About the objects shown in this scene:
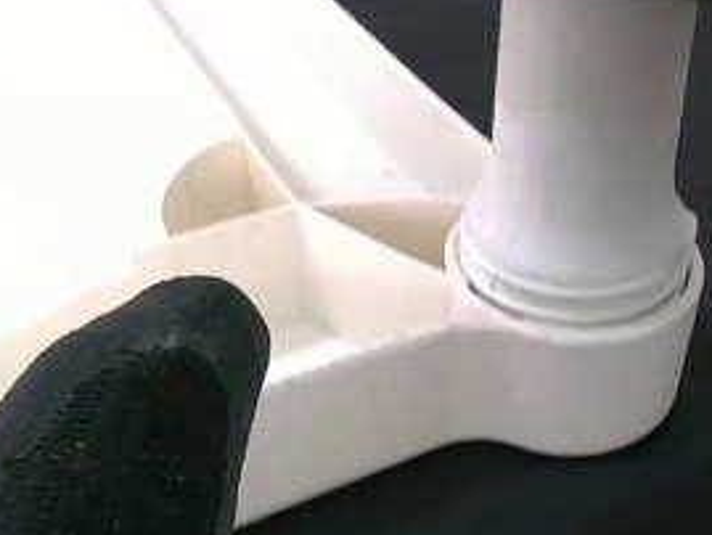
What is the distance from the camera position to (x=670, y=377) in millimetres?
242

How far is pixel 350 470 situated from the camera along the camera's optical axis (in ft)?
0.788

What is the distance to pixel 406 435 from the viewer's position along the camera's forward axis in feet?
0.792

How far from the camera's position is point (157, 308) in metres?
0.092

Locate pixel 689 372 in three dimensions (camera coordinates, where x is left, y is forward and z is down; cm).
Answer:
(-8.3, 26.5, 2.7)

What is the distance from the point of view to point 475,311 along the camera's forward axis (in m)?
0.234

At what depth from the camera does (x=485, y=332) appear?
0.231 metres

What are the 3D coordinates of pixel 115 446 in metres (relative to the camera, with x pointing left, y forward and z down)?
(0.016, 0.077, 0.012)

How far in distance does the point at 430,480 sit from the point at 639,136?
0.295ft

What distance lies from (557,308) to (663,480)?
5.2 cm

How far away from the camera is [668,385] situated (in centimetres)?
24.2

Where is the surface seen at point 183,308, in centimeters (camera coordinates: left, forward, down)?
(1.4, 9.3, 0.3)

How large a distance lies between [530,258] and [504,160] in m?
0.021

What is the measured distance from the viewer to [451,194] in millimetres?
291

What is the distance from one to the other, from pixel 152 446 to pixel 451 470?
0.173 m

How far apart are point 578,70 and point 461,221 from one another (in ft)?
0.188

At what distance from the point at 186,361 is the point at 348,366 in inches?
5.74

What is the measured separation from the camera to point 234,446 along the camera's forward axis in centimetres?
9.4
